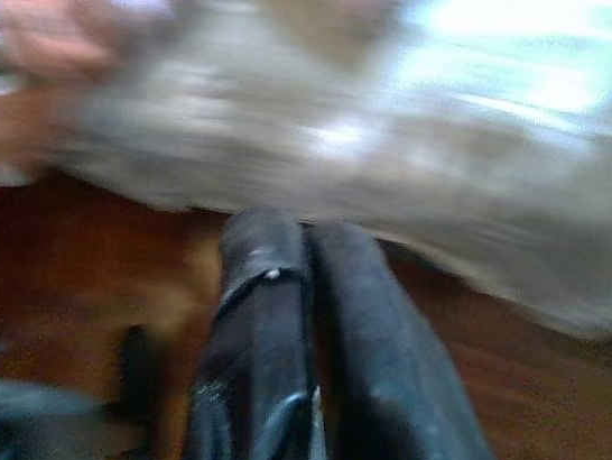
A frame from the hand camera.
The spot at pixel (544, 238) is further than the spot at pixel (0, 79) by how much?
5.7cm
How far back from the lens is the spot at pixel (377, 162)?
29.7cm
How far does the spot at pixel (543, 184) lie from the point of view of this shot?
28.2cm
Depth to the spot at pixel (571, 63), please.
26.1cm
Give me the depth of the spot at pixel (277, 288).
6.7cm
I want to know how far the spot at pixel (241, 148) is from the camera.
31.1cm
